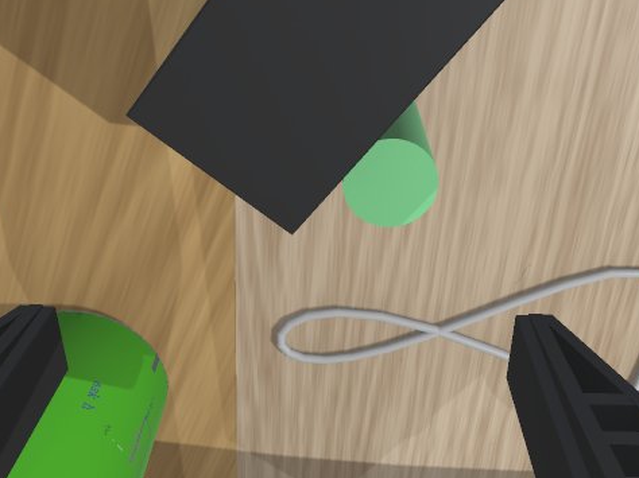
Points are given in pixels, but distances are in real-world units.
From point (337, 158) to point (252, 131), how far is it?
2.4 centimetres

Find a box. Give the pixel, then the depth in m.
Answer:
(318,59), 0.185 m

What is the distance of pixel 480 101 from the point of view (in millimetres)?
264

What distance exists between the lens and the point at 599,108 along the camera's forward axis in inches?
10.40

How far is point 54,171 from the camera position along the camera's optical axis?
11.04 inches

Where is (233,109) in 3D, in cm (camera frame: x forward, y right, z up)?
(19.2, -2.2, 3.4)

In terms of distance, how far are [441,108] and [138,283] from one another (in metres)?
0.141

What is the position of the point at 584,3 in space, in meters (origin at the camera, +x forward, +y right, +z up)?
(0.247, 0.089, 0.080)

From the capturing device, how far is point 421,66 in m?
0.186

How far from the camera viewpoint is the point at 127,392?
0.282 meters

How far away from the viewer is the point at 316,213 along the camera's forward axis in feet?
0.939

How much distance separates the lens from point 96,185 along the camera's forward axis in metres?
0.283

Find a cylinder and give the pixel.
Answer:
[394,175]

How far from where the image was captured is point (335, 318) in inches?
12.17

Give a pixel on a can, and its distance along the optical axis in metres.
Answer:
(74, 469), 0.239 metres
